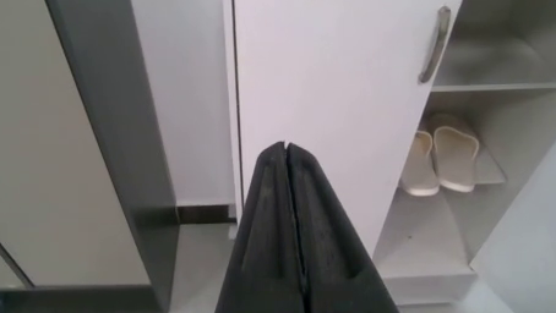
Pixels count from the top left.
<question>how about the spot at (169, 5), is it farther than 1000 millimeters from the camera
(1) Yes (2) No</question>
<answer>(2)</answer>
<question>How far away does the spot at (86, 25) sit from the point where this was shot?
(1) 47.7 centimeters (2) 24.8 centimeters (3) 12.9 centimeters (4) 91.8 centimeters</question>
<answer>(1)</answer>
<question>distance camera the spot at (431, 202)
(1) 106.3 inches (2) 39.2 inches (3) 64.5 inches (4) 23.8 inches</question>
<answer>(2)</answer>
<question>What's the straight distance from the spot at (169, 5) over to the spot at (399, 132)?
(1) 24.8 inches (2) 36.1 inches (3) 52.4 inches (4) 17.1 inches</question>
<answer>(4)</answer>
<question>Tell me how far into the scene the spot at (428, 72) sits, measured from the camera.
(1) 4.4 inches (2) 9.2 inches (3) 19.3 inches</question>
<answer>(3)</answer>
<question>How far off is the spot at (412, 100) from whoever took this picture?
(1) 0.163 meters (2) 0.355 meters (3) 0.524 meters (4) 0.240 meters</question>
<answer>(3)</answer>
